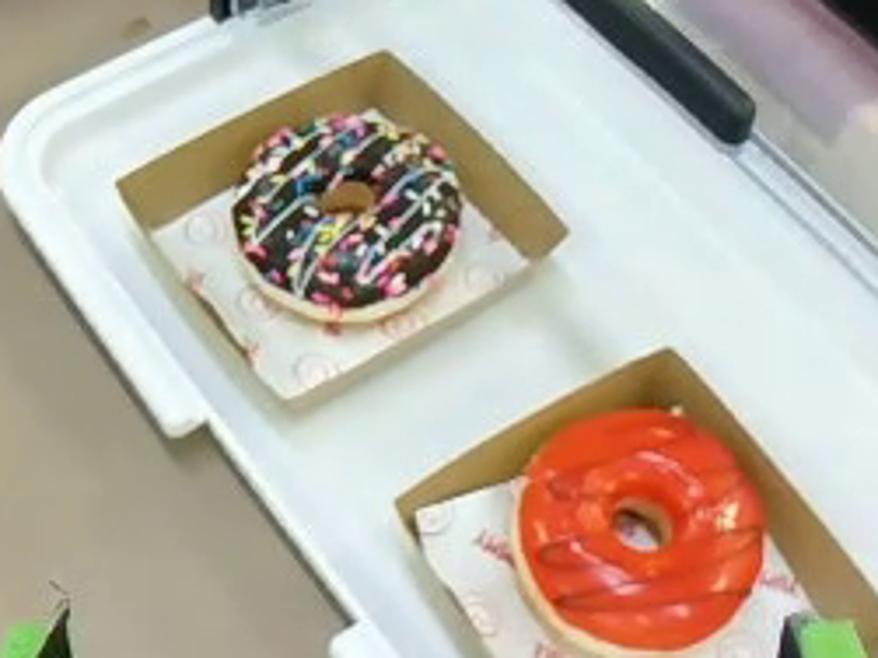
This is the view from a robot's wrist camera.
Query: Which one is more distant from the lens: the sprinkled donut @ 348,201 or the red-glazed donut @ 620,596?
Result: The sprinkled donut is more distant.
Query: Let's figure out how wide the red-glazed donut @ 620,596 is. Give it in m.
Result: roughly 0.089m
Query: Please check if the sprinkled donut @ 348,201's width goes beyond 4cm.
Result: Yep.
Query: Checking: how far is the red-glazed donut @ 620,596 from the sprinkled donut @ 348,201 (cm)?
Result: Roughly 19.4cm.
